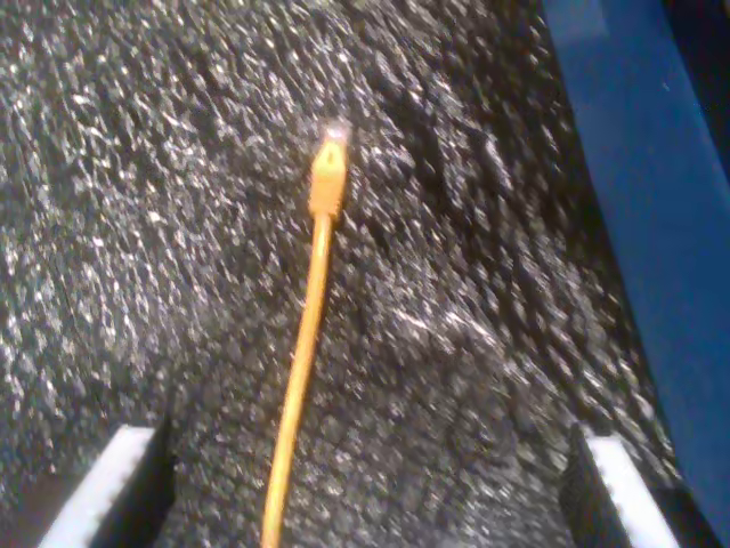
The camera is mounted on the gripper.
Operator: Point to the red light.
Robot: The camera can't see the red light from here.
Operator: Please report the distance between the lens and the point at (493,481). Give it in millimetres.
Robot: ~259 mm.
Operator: Give a pixel on the plug, and its distance along the optical axis in millimetres.
Robot: (333,135), 265 mm
